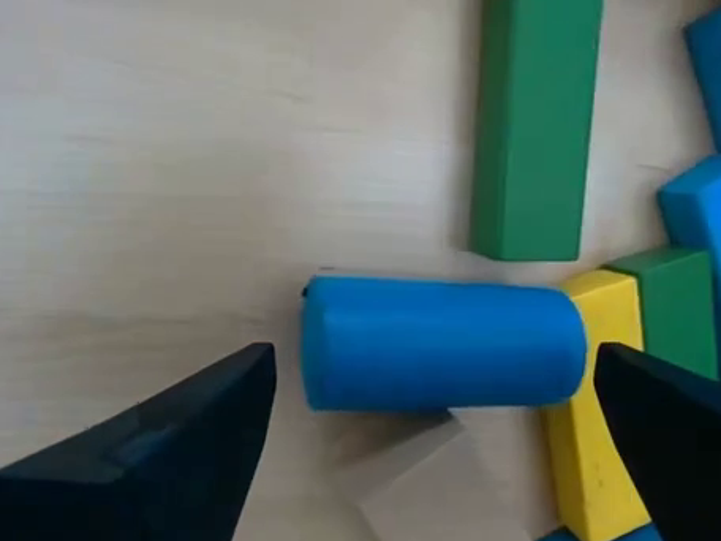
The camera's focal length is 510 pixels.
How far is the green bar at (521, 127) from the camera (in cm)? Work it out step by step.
Actual size ≈ 2.8 cm
Opposite edges: (474, 125), (591, 132)
Size in the image = sqrt((591 - 474)^2 + (132 - 125)^2) = 117 px
Depth = focal length * actual size / size in the image = 510 * 2.8 / 117 = 12.2 cm
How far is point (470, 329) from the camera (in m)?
0.110
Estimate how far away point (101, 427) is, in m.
0.068
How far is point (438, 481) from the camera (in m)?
0.116
